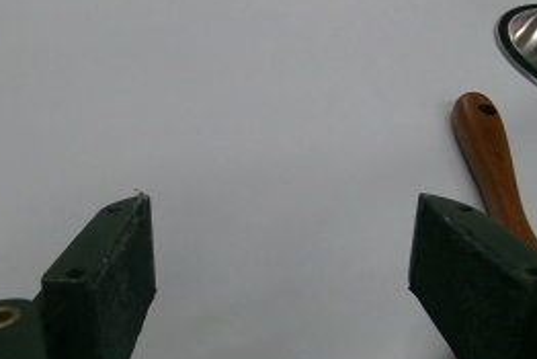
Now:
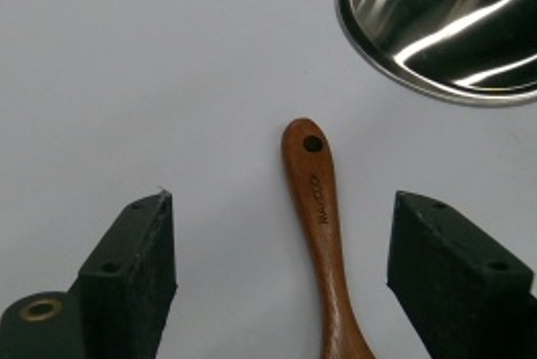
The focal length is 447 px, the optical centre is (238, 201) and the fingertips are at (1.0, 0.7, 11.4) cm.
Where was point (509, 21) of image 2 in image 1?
out of view
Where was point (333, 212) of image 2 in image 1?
[507, 159]
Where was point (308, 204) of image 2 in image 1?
[486, 147]
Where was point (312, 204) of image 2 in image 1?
[490, 148]
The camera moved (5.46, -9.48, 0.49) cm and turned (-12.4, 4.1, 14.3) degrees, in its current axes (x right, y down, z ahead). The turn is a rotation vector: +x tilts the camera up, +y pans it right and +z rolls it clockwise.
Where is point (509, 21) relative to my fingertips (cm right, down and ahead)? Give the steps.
Same point in image 1: out of view, so can't triangulate
Depth by eye ≈ 25.5 cm
Right of the camera ≈ 15.7 cm
Down from the camera ≈ -10.4 cm
Offset = (right, down, depth) - fingertips = (15.7, -10.4, 25.5) - (1.0, 0.7, 11.4) = (14.7, -11.1, 14.1) cm
Would the fingertips close on that exact spot? no
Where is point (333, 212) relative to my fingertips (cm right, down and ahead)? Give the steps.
Same point in image 1: (507, 159)
Lens distortion: small
Without the rotation = (507, 159) rotated by (12.4, -4.1, -14.3) degrees = (449, -2)
Disparity in y = -2 - 212 = -214 px
Pixels from centre = -2 - 201 = -203 px
Depth = (focal length · move down - pixels from centre · move ahead) / disparity = (447 · (-9.48) - (-203) · 0.49) / (-214) = (-4237.56 - (-99.47)) / (-214) = -4138.09 / (-214) = 19.3 cm
Right of the camera = (x - centre x) · depth / focal length = (333 - 238) · 19.3 / 447 = 4.1 cm
Down from the camera = (y - centre y) · depth / focal length = (212 - 201) · 19.3 / 447 = 0.5 cm
Offset = (right, down, depth) - fingertips = (4.1, 0.5, 19.3) - (1.0, 0.7, 11.4) = (3.1, -0.2, 7.9) cm
Would the fingertips close on that exact spot? no
